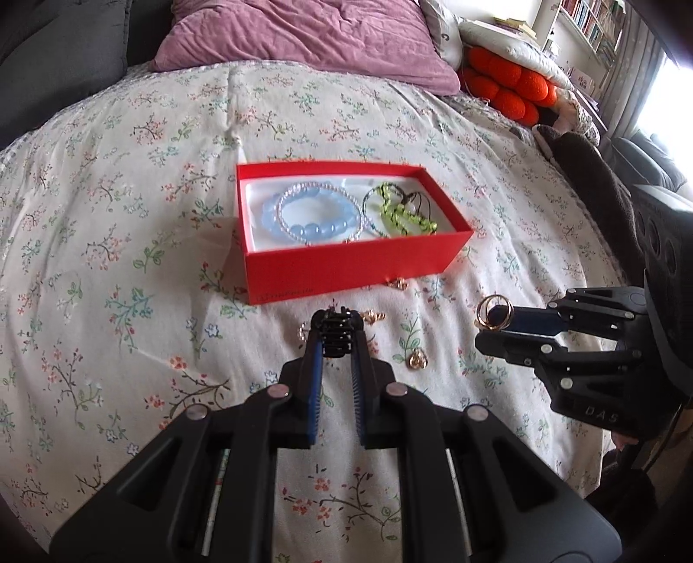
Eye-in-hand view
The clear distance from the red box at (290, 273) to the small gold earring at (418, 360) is 5.7 centimeters.
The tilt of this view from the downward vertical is 34 deg.
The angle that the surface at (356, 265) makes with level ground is 85 deg.
